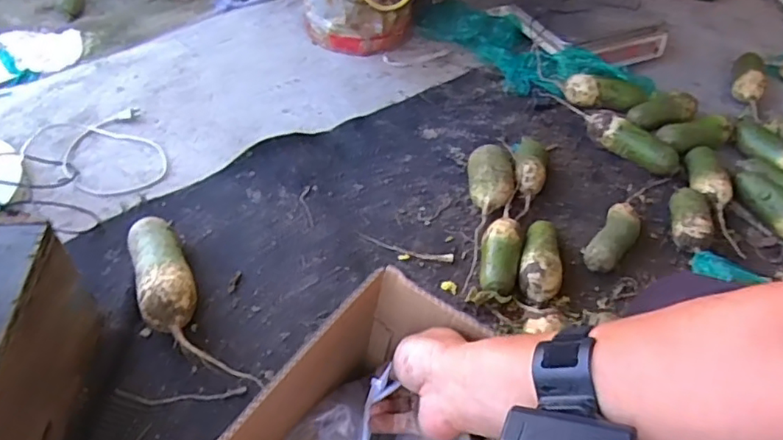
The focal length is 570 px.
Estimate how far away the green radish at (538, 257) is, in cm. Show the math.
Endpoints: (543, 220), (539, 305)
Physical size ≈ 14.3 cm
Size in the image = √((543 - 539)² + (305 - 220)²) = 85 px
Distance from the camera = focal length · physical size / size in the image = 570 · 14.3 / 85 = 95.9 cm
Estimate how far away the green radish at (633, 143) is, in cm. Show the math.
Endpoints: (586, 118), (680, 169)
Physical size ≈ 21.7 cm
Size in the image = √((680 - 586)² + (169 - 118)²) = 107 px
Distance from the camera = focal length · physical size / size in the image = 570 · 21.7 / 107 = 115.6 cm
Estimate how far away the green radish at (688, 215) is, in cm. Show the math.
Endpoints: (688, 187), (688, 252)
Physical size ≈ 11.8 cm
Size in the image = 252 - 187 = 65 px
Distance from the camera = focal length · physical size / size in the image = 570 · 11.8 / 65 = 103.5 cm
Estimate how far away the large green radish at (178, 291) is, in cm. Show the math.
Endpoints: (145, 217), (237, 377)
Physical size ≈ 27.4 cm
Size in the image = √((237 - 145)² + (377 - 217)²) = 185 px
Distance from the camera = focal length · physical size / size in the image = 570 · 27.4 / 185 = 84.4 cm
